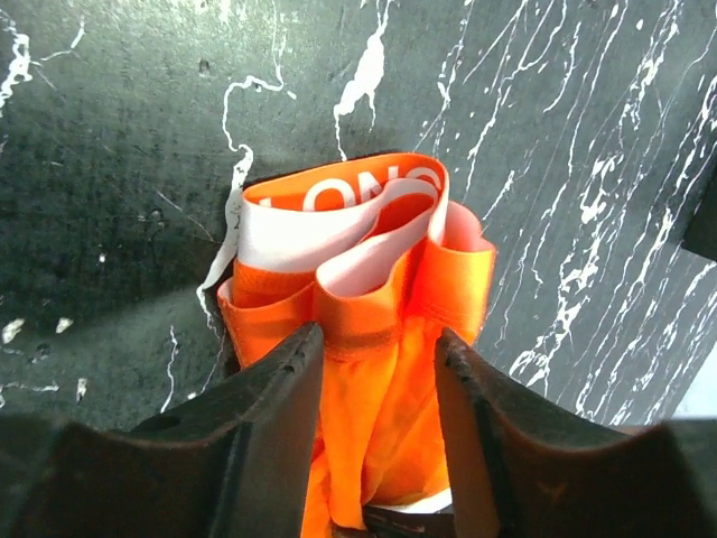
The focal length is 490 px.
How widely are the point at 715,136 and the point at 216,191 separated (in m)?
0.381

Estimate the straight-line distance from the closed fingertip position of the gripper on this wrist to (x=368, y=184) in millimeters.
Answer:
51

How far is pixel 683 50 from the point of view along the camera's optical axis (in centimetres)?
27.2

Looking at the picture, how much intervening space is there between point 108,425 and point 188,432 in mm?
117

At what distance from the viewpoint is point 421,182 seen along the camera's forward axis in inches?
6.40

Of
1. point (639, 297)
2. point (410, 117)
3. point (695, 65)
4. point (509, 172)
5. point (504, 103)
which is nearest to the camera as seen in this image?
point (410, 117)

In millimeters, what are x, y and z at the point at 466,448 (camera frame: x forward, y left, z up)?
(84, -19, -32)

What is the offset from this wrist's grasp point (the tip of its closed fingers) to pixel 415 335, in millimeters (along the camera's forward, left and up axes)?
(6, -13, -2)

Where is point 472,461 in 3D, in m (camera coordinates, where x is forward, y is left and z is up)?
(0.079, -0.019, -0.032)

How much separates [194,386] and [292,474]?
0.300 ft

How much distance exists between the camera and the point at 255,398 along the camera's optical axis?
87mm

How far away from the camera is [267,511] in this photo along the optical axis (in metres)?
0.077

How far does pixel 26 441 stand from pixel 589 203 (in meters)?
0.302

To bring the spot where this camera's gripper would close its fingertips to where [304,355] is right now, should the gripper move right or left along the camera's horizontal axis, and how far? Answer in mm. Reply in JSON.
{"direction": "left", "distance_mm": 18}

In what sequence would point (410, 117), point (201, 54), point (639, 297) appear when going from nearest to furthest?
1. point (201, 54)
2. point (410, 117)
3. point (639, 297)

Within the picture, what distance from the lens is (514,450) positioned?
54 millimetres

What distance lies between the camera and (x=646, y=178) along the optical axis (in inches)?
12.41

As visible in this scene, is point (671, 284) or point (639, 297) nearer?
point (639, 297)

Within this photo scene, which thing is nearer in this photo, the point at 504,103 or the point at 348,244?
the point at 348,244

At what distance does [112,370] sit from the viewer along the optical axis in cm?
15.6

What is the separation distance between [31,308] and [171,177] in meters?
0.052

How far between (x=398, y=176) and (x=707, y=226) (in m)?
0.357

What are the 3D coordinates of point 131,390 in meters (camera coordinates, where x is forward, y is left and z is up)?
(0.163, 0.075, -0.040)

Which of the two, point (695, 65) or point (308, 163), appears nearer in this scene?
point (308, 163)

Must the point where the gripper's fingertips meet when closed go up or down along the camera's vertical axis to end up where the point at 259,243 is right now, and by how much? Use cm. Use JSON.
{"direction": "up", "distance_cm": 2.7}

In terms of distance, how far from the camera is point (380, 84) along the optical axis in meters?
0.166

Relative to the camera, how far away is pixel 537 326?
315 millimetres
